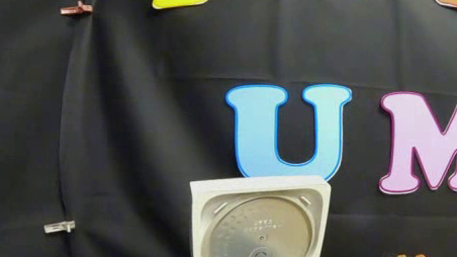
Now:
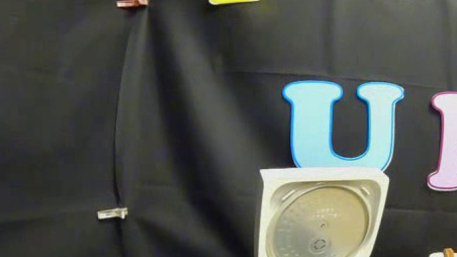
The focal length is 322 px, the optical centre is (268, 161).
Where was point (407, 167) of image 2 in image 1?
[357, 171]
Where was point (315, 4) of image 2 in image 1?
[261, 5]
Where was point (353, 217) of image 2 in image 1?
[295, 227]
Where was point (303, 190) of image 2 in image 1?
[237, 202]
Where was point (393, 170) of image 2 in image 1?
[342, 175]
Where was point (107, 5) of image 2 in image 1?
[51, 13]
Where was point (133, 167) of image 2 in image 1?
[79, 179]
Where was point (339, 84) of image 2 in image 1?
[284, 88]
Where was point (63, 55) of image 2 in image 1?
[5, 66]
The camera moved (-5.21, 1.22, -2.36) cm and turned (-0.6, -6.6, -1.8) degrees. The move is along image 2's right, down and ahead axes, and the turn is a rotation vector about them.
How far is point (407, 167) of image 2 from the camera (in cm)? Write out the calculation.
Match in image 1: (357, 171)
Lens distortion: too large to triangulate
Depth by eye ≈ 83.2 cm
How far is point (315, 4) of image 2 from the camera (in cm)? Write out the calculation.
Match in image 1: (261, 5)
Lens distortion: too large to triangulate
Depth by eye ≈ 86.0 cm
